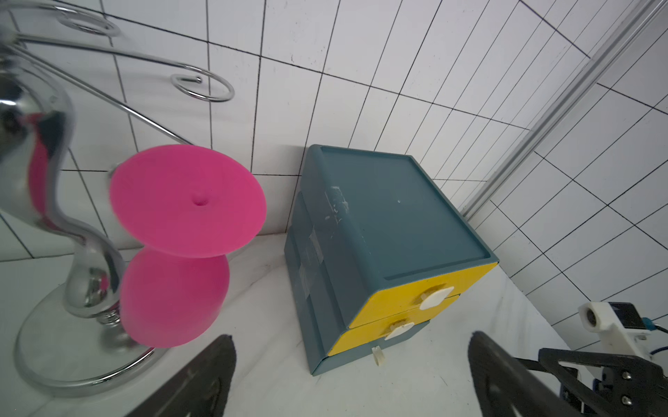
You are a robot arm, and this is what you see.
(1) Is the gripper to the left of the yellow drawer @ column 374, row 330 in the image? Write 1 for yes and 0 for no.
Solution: 1
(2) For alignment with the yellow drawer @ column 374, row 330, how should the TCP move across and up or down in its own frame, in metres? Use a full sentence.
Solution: To center the yellow drawer @ column 374, row 330 on the tool axis, the gripper moves 0.036 metres right and 0.153 metres down.
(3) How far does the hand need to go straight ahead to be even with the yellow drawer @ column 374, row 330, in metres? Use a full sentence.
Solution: Moving straight along its axis, the tool tip reaches the level of the yellow drawer @ column 374, row 330 after 0.120 metres.
